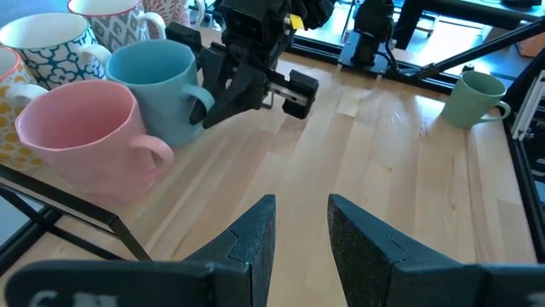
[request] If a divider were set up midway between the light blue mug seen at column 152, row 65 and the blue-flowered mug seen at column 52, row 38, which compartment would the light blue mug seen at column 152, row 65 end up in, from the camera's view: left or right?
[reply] right
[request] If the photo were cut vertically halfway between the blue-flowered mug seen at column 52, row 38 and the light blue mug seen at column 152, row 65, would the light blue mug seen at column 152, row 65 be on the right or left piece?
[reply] right
